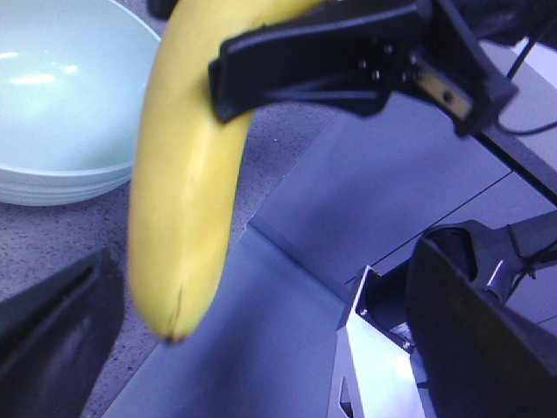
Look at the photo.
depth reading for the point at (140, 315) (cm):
17.7
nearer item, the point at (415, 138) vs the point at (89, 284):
point at (89, 284)
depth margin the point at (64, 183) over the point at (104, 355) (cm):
16.2
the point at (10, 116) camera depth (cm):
34.6
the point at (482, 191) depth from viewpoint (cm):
102.5
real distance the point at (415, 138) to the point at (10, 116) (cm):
85.8
